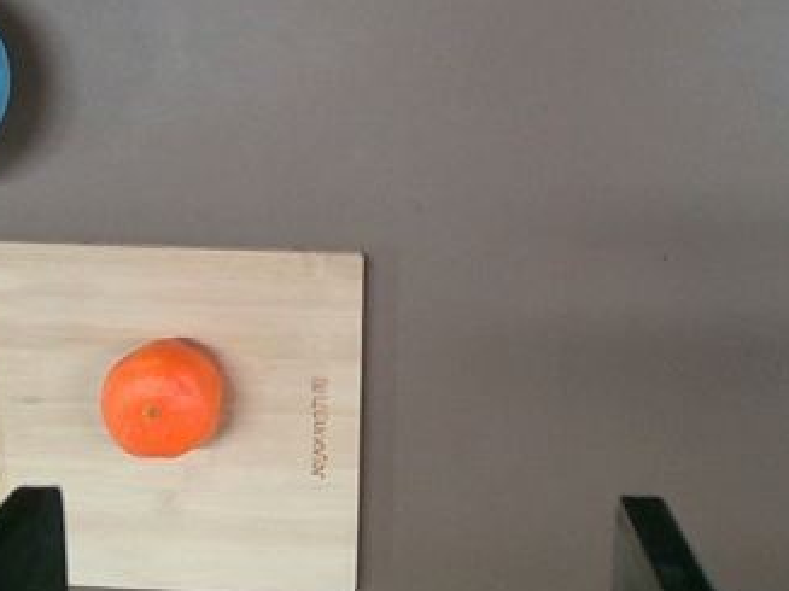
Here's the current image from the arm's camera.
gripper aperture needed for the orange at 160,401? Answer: ~0.074 meters
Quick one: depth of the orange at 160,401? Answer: ~0.572 meters
